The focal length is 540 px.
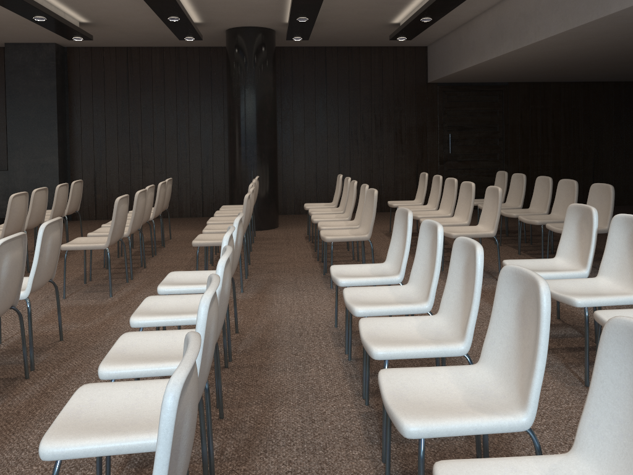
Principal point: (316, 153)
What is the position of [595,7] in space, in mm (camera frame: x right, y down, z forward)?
(2584, -1351, 5015)

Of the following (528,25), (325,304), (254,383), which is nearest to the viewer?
(254,383)

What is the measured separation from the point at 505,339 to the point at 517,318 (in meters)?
0.11

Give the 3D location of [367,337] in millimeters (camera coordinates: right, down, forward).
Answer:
(237, 853, 2517)

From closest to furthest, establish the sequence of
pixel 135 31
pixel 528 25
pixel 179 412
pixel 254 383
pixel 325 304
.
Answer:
pixel 179 412 → pixel 254 383 → pixel 325 304 → pixel 528 25 → pixel 135 31

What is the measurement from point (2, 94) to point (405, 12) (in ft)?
23.8

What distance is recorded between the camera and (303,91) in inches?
401

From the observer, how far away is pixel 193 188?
32.9 ft

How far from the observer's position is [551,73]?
9.16m

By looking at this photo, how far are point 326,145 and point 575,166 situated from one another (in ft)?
16.2

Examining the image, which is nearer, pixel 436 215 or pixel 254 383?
pixel 254 383

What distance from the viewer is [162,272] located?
5798 mm

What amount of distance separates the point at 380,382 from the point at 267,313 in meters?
2.43

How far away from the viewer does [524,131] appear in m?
10.6

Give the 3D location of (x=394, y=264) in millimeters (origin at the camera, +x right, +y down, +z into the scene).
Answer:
(551, 786, 3851)

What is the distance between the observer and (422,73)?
34.0 ft

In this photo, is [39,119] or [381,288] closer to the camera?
[381,288]

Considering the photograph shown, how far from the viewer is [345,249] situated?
22.5 ft

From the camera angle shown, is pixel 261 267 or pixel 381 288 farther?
pixel 261 267

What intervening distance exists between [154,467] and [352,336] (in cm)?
286

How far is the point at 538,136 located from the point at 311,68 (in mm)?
4607

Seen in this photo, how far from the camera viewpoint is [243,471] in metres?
2.27

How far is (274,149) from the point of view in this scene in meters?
8.61
